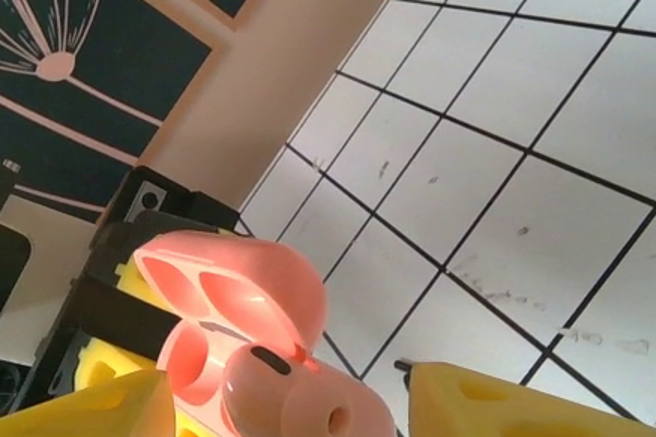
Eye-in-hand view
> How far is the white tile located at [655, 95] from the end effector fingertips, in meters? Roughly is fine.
0.35
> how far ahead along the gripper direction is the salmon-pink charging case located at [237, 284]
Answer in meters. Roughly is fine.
0.02
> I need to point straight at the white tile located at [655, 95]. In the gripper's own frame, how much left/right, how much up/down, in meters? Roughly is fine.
0.22 right / 0.04 down
